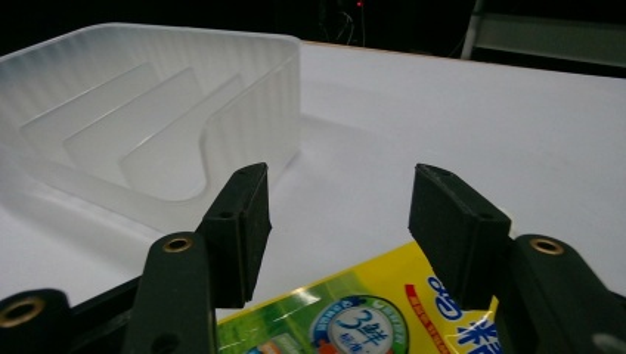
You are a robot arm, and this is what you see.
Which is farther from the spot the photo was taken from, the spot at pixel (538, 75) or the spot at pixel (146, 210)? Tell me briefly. Farther: the spot at pixel (538, 75)
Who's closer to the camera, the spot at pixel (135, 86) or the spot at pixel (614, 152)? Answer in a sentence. The spot at pixel (614, 152) is nearer the lens.
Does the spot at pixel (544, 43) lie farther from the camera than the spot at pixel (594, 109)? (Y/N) Y.
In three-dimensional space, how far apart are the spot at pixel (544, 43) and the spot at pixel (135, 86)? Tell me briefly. Approximately 160.2 centimetres.
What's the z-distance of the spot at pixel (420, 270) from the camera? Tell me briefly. Estimated at 16.6 centimetres.
